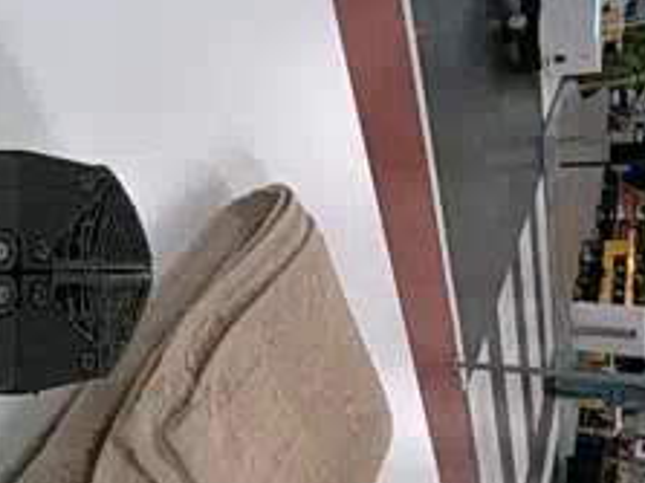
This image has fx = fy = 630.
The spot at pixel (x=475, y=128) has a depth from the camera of 4076 millimetres.
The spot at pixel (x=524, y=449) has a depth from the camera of 5673 millimetres.
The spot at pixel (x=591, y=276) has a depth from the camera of 8593 millimetres.
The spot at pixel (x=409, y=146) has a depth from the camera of 2954 millimetres.
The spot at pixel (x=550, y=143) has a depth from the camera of 6510 millimetres.
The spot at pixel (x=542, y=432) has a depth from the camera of 6544 millimetres.
